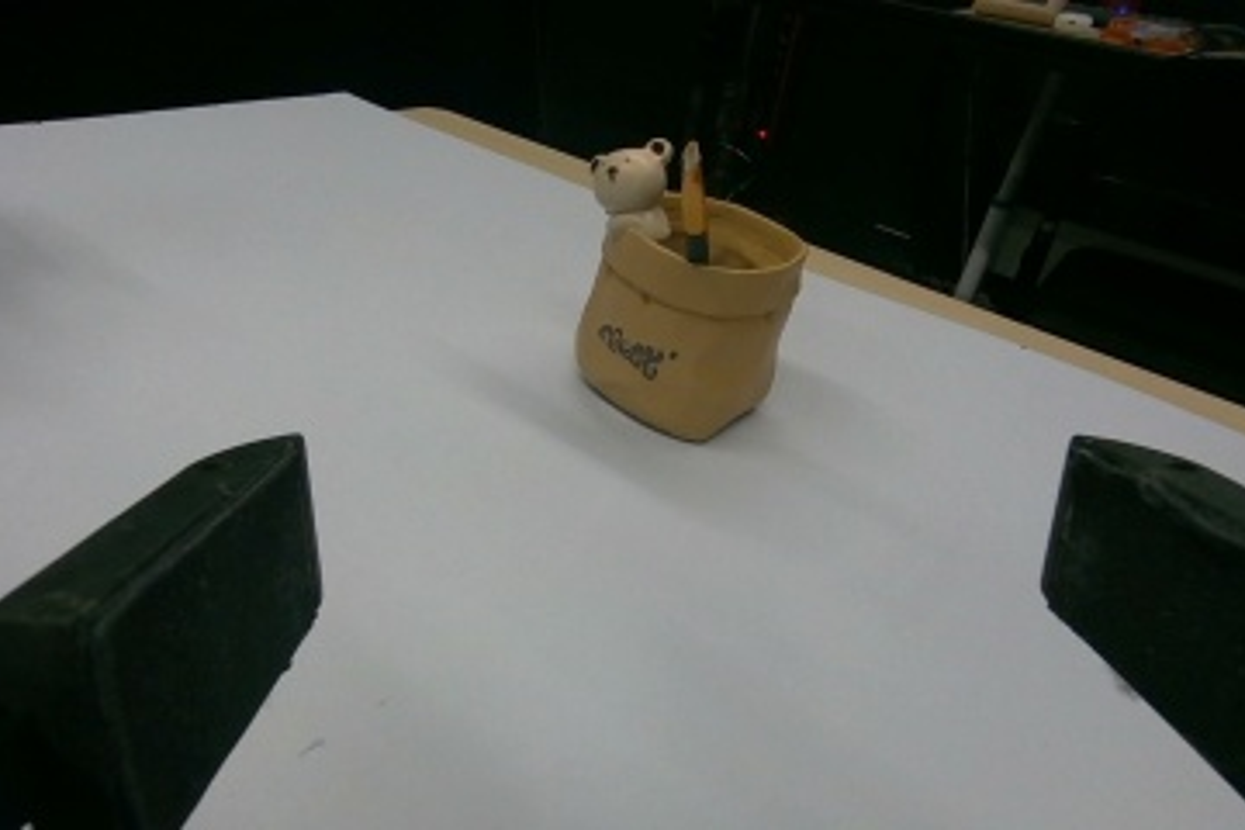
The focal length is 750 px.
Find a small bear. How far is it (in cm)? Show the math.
Pixel: (627, 171)
Endpoints: (591, 187), (661, 190)
Apparent span = sqrt((661 - 591)^2 + (190 - 187)^2) = 70 px
Actual span: about 2.5 cm
Depth = focal length * actual span / apparent span = 750 * 2.5 / 70 = 26.8 cm
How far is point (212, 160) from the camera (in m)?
0.502
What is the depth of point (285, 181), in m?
0.488
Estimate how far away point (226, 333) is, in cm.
33.2
